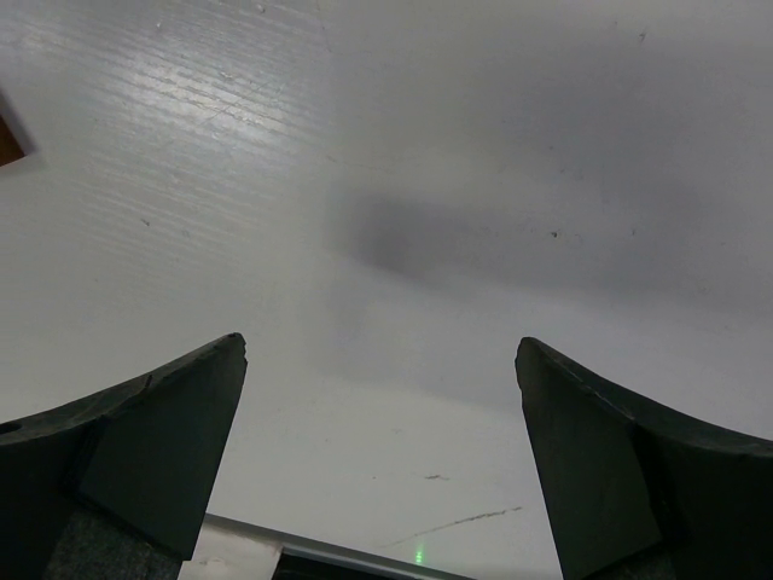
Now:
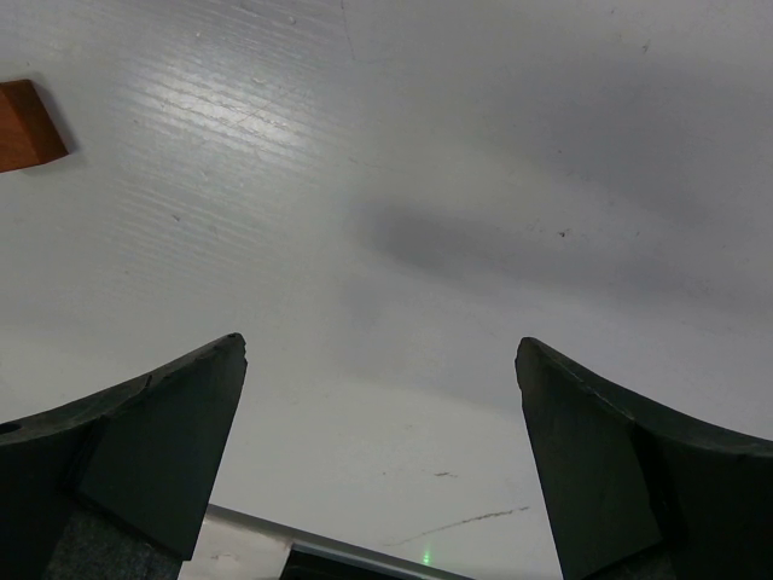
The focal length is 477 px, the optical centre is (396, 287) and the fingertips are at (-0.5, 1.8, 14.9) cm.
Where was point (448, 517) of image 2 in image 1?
[440, 519]
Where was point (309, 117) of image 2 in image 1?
[284, 114]
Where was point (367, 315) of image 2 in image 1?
[353, 319]
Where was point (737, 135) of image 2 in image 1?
[736, 128]
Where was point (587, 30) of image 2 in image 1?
[581, 18]
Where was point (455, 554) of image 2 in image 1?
[448, 553]
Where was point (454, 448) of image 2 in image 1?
[446, 451]
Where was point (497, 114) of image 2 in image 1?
[484, 109]
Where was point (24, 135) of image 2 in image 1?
out of view
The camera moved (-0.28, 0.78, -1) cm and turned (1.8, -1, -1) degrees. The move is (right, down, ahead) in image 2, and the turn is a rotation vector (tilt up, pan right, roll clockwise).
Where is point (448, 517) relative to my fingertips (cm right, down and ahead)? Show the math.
In image 1: (440, 519)
Lens distortion: small
With the camera's turn undone = (440, 519) rotated by (-1.8, 1, 1) degrees = (445, 539)
Parallax in y = 539 - 517 = 22 px
Pixels from centre = 539 - 287 = 252 px
Depth = (focal length · move down - pixels from centre · move ahead) / parallax = (477 · 0.78 - 252 · (-1)) / 22 = (372.06 - (-252)) / 22 = 624.06 / 22 = 28.4 cm
Right of the camera = (x - centre x) · depth / focal length = (448 - 396) · 28.4 / 477 = 3.1 cm
Down from the camera = (y - centre y) · depth / focal length = (517 - 287) · 28.4 / 477 = 13.7 cm
From the fingertips = (right, down, depth) - fingertips = (3.1, 13.7, 28.4) - (-0.5, 1.8, 14.9) = (3.6, 11.9, 13.5) cm
Is that point where the fingertips would close? no
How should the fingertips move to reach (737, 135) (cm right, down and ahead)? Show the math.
In image 1: (736, 128)
Lens distortion: small
With the camera's turn undone = (736, 128) rotated by (-1.8, 1, 1) degrees = (748, 149)
Parallax in y = 149 - 135 = 14 px
Pixels from centre = 149 - 287 = -138 px
Depth = (focal length · move down - pixels from centre · move ahead) / parallax = (477 · 0.78 - (-138) · (-1)) / 14 = (372.06 - 138) / 14 = 234.06 / 14 = 16.7 cm
Right of the camera ≈ 12.1 cm
Down from the camera ≈ -5.4 cm
From the fingertips = (right, down, depth) - fingertips = (12.1, -5.4, 16.7) - (-0.5, 1.8, 14.9) = (12.6, -7.2, 1.8) cm
Is that point where the fingertips would close? no
